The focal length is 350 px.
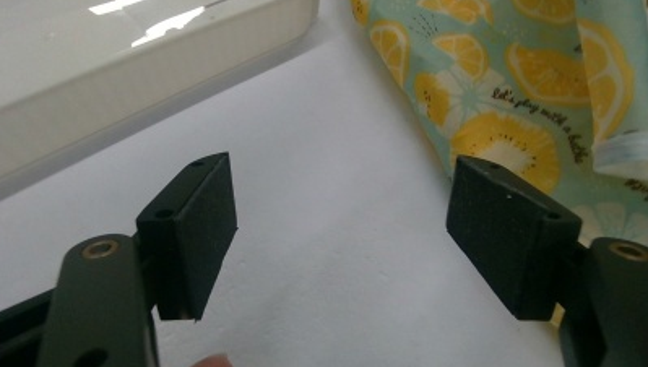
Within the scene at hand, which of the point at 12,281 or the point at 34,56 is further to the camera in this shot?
the point at 34,56

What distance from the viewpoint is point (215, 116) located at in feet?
0.674

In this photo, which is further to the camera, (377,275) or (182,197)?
(377,275)

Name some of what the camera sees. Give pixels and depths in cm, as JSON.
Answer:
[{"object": "bag", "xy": [528, 90], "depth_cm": 16.6}]

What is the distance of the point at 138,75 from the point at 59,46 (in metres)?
0.100

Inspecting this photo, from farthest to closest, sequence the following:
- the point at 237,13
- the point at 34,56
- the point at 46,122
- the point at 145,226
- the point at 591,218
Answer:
1. the point at 34,56
2. the point at 237,13
3. the point at 46,122
4. the point at 591,218
5. the point at 145,226

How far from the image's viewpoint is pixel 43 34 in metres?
0.238

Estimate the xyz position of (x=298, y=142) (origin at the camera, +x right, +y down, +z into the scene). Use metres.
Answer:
(-0.015, -0.023, 0.199)

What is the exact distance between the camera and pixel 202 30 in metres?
0.189

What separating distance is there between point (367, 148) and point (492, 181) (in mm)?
114

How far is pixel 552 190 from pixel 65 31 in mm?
310

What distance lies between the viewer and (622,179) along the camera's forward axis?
13.9 centimetres

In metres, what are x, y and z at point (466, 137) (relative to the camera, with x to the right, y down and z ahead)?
(0.067, -0.022, 0.167)

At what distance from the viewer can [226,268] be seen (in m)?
0.157

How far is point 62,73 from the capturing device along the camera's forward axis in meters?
0.218

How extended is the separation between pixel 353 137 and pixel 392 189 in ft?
0.129

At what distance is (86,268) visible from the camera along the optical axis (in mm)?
64

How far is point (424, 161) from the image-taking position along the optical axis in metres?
0.197
